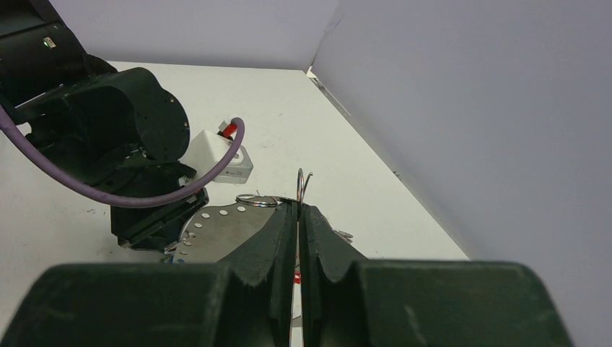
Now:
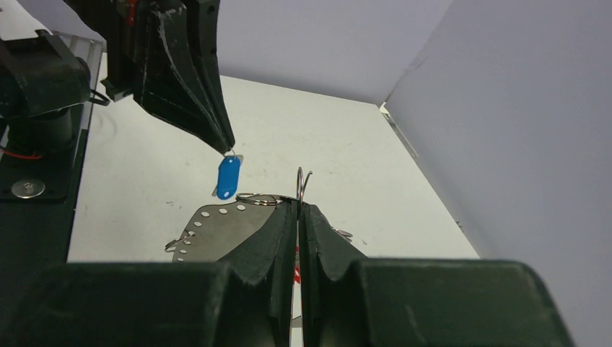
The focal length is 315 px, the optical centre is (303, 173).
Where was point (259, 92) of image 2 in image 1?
[175, 75]
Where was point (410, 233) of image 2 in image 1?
[351, 191]
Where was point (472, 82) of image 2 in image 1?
[387, 34]
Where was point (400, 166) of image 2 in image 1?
[334, 128]
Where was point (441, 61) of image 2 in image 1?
[356, 18]
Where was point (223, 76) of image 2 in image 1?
[130, 62]
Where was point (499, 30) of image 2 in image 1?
out of view
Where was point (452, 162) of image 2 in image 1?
[382, 116]
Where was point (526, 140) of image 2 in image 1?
[442, 84]
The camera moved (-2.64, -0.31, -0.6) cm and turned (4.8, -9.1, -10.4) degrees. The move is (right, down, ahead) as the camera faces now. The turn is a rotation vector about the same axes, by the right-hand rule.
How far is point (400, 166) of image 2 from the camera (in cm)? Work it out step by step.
Same point in image 1: (334, 128)
Lens distortion: small
Corrected for the turn = (334, 128) rotated by (-4.8, 9.1, 10.4) degrees = (391, 165)
Disparity in x = 391 - 400 = -9 px, too small to triangulate
Depth by eye ≈ 76.6 cm
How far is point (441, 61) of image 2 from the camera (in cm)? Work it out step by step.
Same point in image 1: (356, 18)
Lens distortion: small
Corrected for the turn = (356, 18) rotated by (-4.8, 9.1, 10.4) degrees = (432, 60)
Disparity in x = 432 - 441 = -9 px, too small to triangulate
Depth by eye ≈ 79.1 cm
